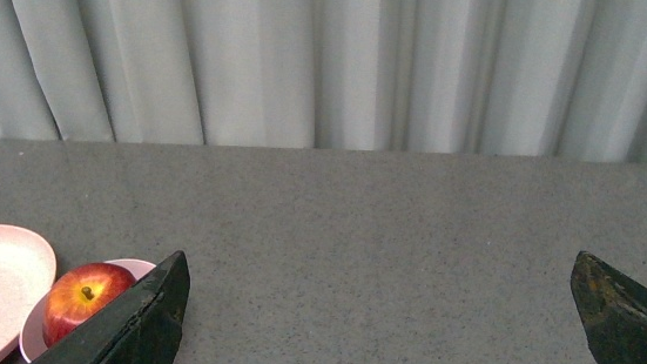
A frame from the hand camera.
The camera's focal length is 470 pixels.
The sideways and vertical offset from the gripper's axis to the apple is 0.200 meters to the left and 0.200 meters down.
